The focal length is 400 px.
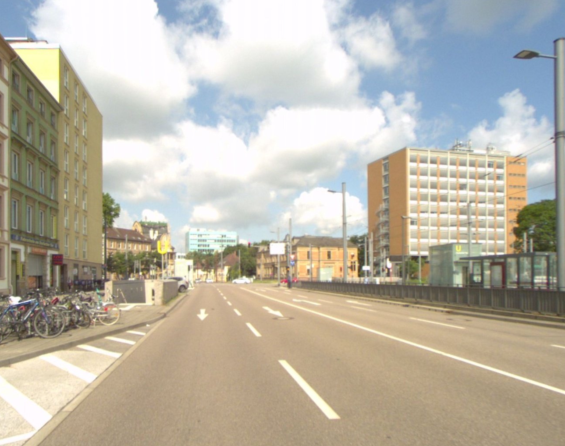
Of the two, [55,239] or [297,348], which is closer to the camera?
[297,348]

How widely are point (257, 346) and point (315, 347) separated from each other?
49.4 inches

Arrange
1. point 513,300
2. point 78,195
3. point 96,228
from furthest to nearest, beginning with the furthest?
point 96,228, point 78,195, point 513,300

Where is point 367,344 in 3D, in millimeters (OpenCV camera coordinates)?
(1848, 2757, 9192)

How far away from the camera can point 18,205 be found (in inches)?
1034

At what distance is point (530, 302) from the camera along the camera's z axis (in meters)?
15.0

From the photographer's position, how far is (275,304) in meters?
21.1

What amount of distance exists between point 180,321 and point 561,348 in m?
11.0

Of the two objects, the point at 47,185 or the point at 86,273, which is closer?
the point at 47,185

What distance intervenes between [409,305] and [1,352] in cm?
1912

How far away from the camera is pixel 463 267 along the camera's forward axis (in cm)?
3904

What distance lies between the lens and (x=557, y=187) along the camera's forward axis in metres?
14.5

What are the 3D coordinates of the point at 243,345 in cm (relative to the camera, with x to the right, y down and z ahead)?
(-93, 284, 898)

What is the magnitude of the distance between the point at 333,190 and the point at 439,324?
2124cm

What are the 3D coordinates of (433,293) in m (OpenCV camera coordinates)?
(7.05, 3.55, 20.67)

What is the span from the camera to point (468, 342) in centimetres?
981

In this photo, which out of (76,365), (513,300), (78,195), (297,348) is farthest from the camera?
(78,195)

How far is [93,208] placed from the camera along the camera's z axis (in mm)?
44162

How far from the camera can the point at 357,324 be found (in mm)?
12533

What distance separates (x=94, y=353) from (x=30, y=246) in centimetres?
2444

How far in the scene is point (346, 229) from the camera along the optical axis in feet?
111

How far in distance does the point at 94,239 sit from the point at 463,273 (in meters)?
38.4
